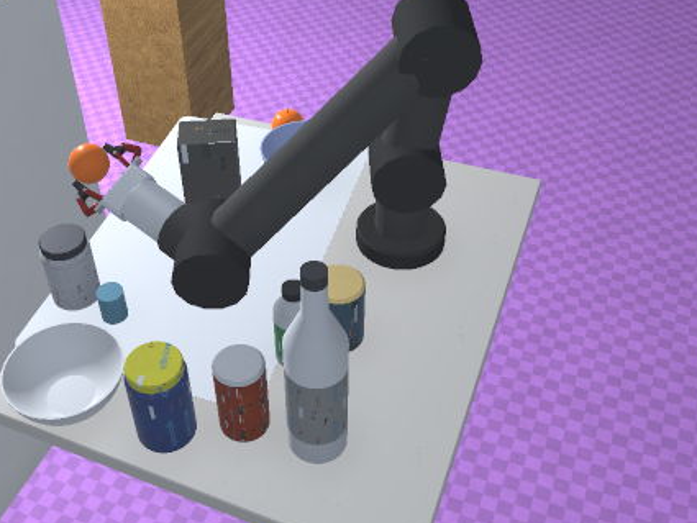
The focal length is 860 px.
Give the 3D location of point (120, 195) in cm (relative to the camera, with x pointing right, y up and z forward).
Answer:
(-33.1, 9.4, 121.1)

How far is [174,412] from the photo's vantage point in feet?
3.402

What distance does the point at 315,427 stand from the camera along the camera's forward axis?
3.392 ft

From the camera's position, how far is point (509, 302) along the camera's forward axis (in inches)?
95.12

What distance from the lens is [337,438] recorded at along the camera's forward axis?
1066 mm

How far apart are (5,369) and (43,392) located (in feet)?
0.215

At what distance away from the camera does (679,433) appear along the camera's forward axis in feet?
6.973

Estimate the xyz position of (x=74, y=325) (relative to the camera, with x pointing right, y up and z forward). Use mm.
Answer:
(-382, -90, 1165)

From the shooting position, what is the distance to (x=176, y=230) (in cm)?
115.6

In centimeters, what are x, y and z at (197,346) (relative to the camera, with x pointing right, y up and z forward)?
(-21.7, -12.3, 121.7)

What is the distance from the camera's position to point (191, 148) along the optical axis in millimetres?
1307

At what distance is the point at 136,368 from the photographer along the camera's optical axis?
1.015 metres

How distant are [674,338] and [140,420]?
1.688 meters

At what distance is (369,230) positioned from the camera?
1.351m

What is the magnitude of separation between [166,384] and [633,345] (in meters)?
1.617

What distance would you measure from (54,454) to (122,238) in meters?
0.880
